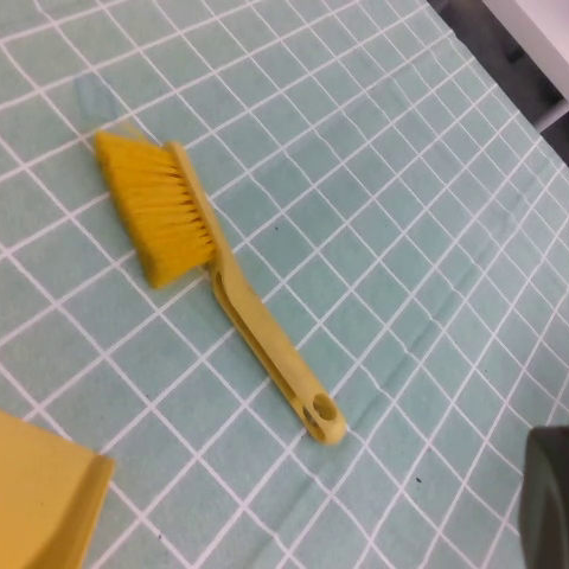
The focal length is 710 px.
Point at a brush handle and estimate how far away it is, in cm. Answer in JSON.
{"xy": [324, 420], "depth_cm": 45.8}
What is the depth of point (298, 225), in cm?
54.2
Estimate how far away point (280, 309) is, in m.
0.50
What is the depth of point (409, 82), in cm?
71.4
